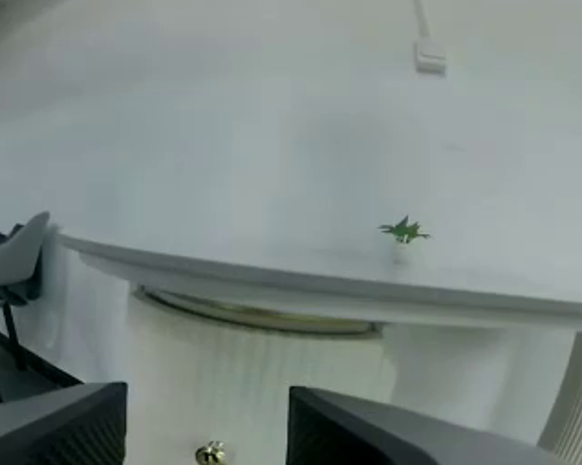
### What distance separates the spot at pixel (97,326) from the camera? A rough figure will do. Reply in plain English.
Close to 784 mm.

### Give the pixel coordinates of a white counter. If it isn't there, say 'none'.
(443,293)

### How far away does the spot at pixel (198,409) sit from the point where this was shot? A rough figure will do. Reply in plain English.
It's about 195 mm away.

